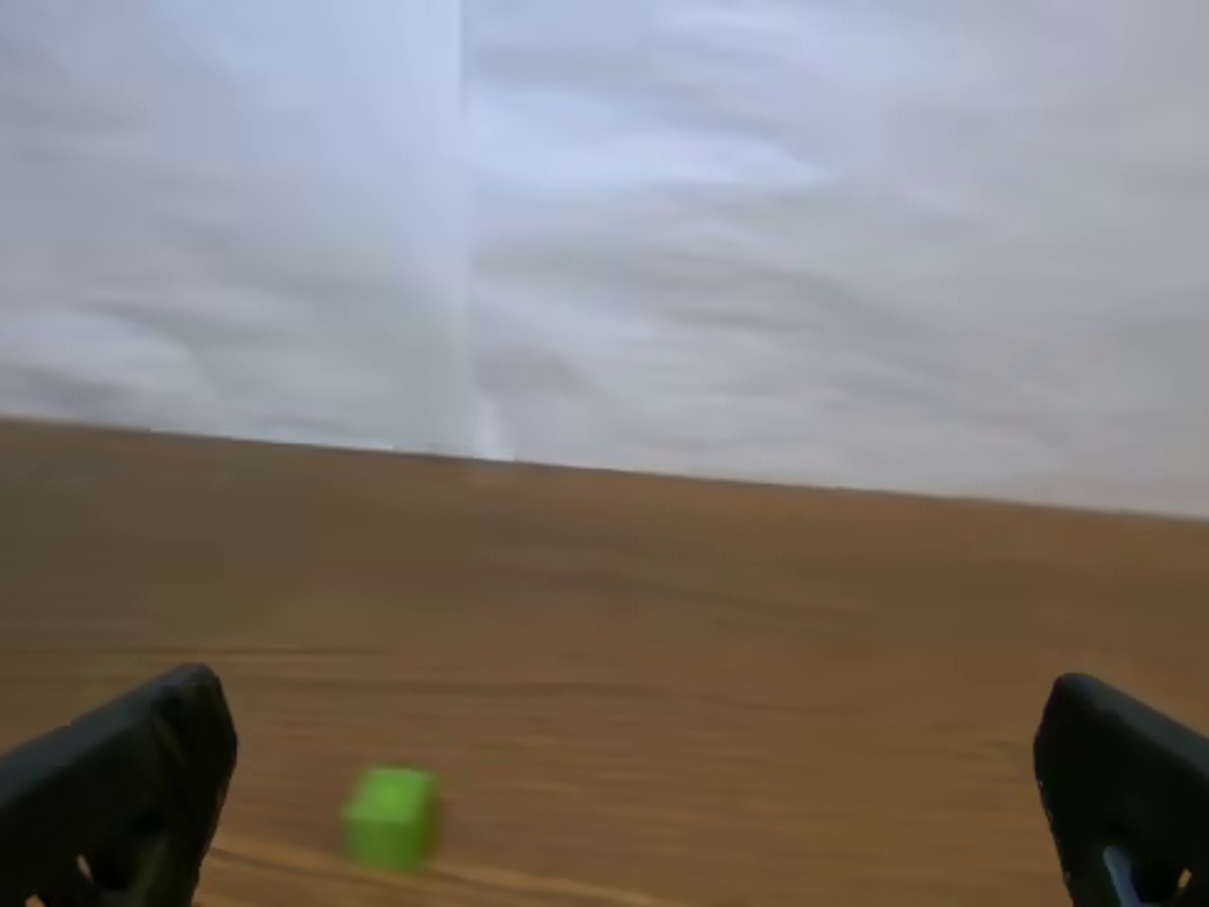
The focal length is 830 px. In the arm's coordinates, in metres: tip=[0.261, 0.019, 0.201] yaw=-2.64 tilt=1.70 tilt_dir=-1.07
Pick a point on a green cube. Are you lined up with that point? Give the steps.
Green cube: at (391, 807)
Spot straight below the gripper: below the picture
Error right in the picture: about -0.091 m
Error up in the picture: about 0.169 m
Picture right, in the arm's axes = (cos(yaw), sin(yaw)) = (cos(-2.64), sin(-2.64)) = (-0.877, -0.481)
Picture up, in the arm's axes = (-sin(yaw), cos(yaw)) = (0.481, -0.877)
Move = error right * picture right + error up * picture up = -0.091 * (-0.877, -0.481) + 0.169 * (0.481, -0.877) = (0.161, -0.104) m
New position = tip + move = (0.261, 0.019) + (0.161, -0.104) = (0.422, -0.085) m
Length of the move = sqrt(0.161^2 + (-0.104)^2) = 0.192 m
Lined up (within 0.02 m)? 0.192 >= 0.02, so no
